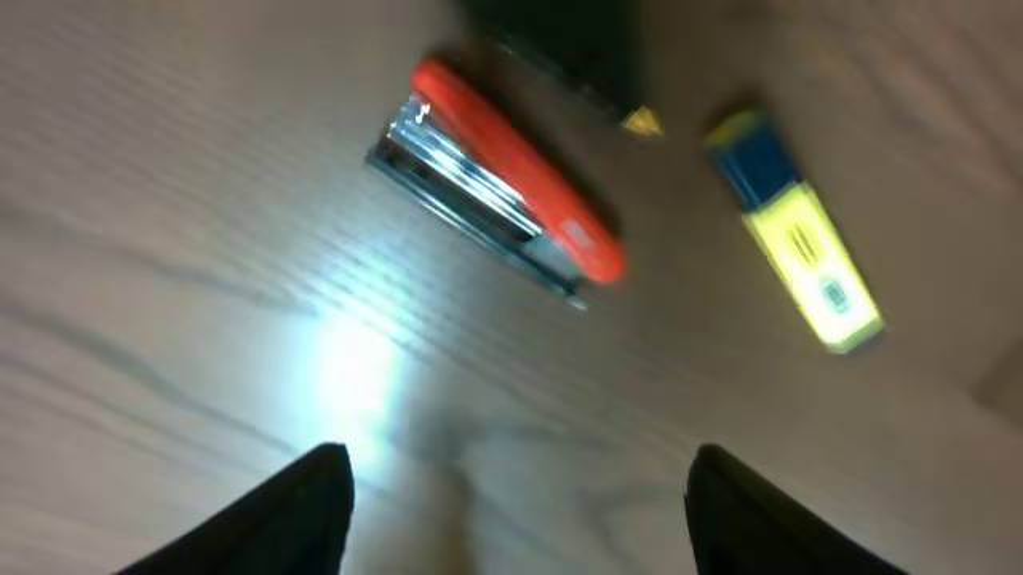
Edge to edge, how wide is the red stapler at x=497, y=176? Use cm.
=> I'd estimate 4.0 cm.
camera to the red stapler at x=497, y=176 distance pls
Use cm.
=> Close to 18.2 cm.
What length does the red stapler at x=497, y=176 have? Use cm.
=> I'd put the red stapler at x=497, y=176 at 10.1 cm.
